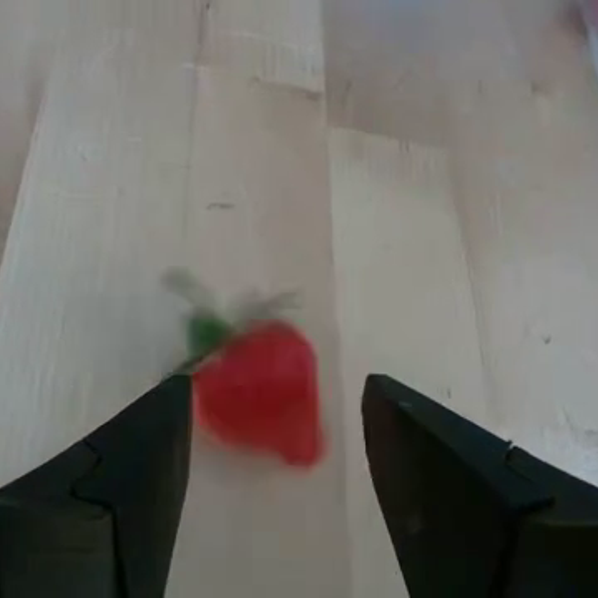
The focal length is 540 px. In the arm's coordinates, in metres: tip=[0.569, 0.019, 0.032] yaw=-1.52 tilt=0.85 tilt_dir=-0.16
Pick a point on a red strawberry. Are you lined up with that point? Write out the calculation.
Red strawberry: pixel (256, 379)
Spot straight below the gripper: (248, 430)
Error right in the picture: about 0.001 m
Error up in the picture: about 0.012 m
Picture right, in the arm's axes = (cos(yaw), sin(yaw)) = (cos(-1.52), sin(-1.52)) = (0.051, -0.999)
Picture up, in the arm's axes = (-sin(yaw), cos(yaw)) = (0.999, 0.051)
Move = error right * picture right + error up * picture up = 0.001 * (0.051, -0.999) + 0.012 * (0.999, 0.051) = (0.012, 0.000) m
New position = tip + move = (0.569, 0.019) + (0.012, 0.000) = (0.581, 0.019) m
Distance to move = sqrt(0.012^2 + 0.000^2) = 0.012 m
Lined up (within 0.02 m)? 0.012 < 0.02, so yes
